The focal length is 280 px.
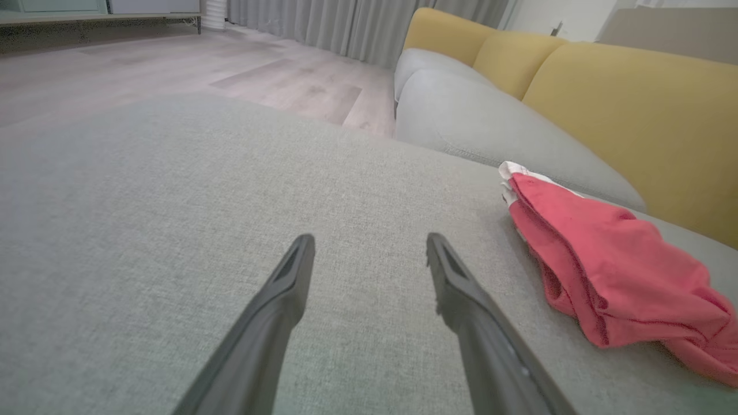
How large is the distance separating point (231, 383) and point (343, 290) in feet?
0.370

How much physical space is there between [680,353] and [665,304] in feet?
0.134

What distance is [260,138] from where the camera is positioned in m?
0.293

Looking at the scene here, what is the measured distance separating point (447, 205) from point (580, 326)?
136 millimetres

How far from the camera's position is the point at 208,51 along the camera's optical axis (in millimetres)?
1921

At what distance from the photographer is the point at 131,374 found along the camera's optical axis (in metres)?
0.113

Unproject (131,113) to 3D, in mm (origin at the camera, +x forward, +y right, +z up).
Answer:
(287, -250, 113)

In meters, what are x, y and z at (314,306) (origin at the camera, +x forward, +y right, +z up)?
(0.155, -0.030, -0.048)

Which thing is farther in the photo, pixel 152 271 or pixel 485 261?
pixel 485 261

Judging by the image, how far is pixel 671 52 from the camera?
1.006 m

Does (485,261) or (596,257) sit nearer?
(596,257)

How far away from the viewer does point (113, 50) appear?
1488 mm

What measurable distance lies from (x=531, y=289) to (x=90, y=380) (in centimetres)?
25.0

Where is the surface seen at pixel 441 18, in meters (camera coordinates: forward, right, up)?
(2.315, 0.603, 1.688)

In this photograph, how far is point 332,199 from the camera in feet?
0.754

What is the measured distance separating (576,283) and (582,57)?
4.355 feet

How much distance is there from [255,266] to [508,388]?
0.145 meters

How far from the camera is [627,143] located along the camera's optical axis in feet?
2.536

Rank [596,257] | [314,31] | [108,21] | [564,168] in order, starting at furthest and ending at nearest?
[314,31] → [108,21] → [564,168] → [596,257]

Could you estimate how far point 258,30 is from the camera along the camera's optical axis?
314.9cm

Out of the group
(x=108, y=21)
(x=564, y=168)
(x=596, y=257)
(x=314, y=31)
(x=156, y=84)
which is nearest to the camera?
(x=596, y=257)

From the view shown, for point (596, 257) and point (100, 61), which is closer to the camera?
point (596, 257)

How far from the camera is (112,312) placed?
129mm
